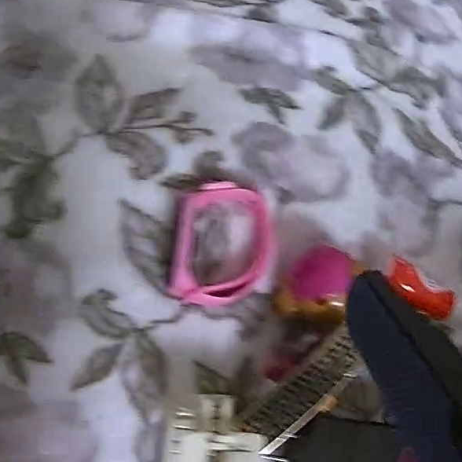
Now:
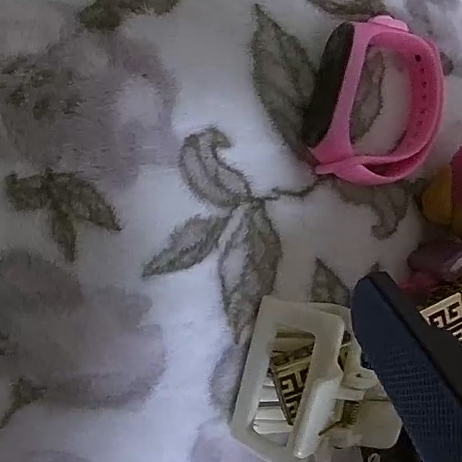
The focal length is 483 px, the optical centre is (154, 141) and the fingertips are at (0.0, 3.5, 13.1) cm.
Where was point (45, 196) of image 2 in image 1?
[2, 347]
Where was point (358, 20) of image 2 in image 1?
[196, 190]
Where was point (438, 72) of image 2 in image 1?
[269, 209]
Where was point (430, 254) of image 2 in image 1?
[288, 340]
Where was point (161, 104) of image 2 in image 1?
[63, 280]
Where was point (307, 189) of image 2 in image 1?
[177, 316]
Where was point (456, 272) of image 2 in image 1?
[305, 351]
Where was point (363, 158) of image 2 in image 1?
[209, 288]
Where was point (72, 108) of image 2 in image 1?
[9, 291]
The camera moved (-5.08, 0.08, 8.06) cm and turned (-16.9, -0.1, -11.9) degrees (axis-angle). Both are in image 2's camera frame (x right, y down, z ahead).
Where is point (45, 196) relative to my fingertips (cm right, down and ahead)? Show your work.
In image 1: (2, 347)
Lens distortion: too large to triangulate
Depth by eye: about 14.0 cm
Right of the camera = (x - centre x) * depth / focal length = (45 - 154) * 14.0 / 483 = -3.2 cm
Down from the camera = (y - centre y) * depth / focal length = (196 - 141) * 14.0 / 483 = 1.6 cm
Offset = (right, down, depth) - fingertips = (-3.2, 1.6, 14.0) - (0.0, 3.5, 13.1) = (-3.2, -1.9, 0.9) cm
Would closing now pinch that exact spot? maybe
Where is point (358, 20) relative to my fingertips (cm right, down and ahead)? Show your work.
In image 1: (196, 190)
Lens distortion: too large to triangulate
Depth by eye: about 16.7 cm
Right of the camera: about 7.7 cm
Down from the camera: about -4.6 cm
Offset = (right, down, depth) - fingertips = (7.7, -4.6, 16.7) - (0.0, 3.5, 13.1) = (7.7, -8.1, 3.6) cm
Would closing now pinch that exact spot? no
